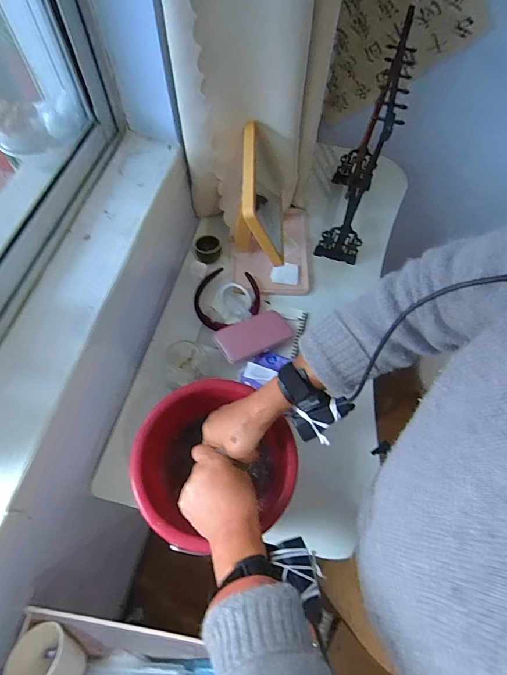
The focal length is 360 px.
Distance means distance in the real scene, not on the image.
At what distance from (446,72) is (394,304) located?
849 mm

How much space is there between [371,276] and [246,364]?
39.3 centimetres

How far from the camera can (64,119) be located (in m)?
0.659

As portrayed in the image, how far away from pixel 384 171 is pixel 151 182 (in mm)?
615

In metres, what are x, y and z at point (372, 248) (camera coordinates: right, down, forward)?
(0.284, -0.213, 0.871)

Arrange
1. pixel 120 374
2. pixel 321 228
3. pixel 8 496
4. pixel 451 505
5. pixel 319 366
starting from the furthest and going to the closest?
pixel 321 228 → pixel 120 374 → pixel 8 496 → pixel 319 366 → pixel 451 505

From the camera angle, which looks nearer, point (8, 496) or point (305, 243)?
point (8, 496)

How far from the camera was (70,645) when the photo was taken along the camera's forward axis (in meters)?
0.499

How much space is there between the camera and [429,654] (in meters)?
0.248

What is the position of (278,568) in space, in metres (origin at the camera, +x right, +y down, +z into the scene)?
(0.025, 0.230, 0.364)

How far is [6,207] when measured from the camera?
0.696 metres

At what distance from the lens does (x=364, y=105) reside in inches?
37.73

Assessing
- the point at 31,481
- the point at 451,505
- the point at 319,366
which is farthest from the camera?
the point at 31,481

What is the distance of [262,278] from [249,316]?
0.118m

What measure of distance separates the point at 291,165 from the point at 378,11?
0.388 metres

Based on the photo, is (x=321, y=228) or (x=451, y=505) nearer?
(x=451, y=505)

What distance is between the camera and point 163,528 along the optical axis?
1.452 feet

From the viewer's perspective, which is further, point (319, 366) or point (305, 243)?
point (305, 243)

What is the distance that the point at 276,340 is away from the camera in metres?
0.729

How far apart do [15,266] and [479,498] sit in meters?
0.629

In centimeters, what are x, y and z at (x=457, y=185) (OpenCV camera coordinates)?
(64.1, -47.7, 114.3)

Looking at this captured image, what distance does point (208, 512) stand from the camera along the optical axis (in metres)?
0.408

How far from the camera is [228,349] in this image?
70.4cm
